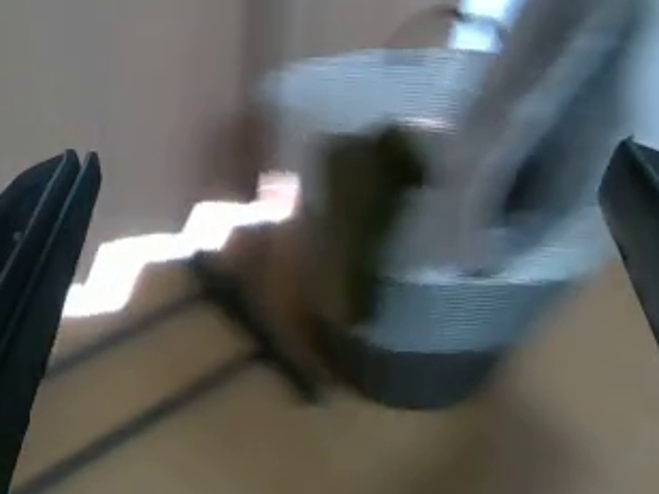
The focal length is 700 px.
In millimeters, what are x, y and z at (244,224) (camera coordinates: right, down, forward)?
(-168, -47, 1381)

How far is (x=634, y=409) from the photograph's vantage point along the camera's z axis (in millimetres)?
1217

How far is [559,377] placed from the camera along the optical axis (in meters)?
1.253

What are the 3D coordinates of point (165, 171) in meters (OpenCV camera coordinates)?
(-0.281, -0.132, 1.188)

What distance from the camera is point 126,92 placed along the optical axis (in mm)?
1036

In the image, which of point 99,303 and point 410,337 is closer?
point 410,337

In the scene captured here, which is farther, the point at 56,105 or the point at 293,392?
the point at 293,392

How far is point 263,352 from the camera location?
3.942 ft

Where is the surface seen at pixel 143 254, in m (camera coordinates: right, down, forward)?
(-0.341, 0.011, 1.280)

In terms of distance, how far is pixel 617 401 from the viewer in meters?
1.226

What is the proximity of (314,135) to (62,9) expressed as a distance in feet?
1.188

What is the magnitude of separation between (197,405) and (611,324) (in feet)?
2.576

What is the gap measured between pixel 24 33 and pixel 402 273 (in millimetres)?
576

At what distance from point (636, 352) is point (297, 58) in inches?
32.26

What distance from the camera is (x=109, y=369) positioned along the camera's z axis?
1.140 m

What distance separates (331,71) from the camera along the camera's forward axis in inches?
40.93

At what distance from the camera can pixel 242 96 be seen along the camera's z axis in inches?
47.70

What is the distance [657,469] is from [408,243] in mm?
604

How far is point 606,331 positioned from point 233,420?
715mm

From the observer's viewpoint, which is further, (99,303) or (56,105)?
(99,303)

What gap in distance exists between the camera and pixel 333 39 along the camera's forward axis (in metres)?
1.283
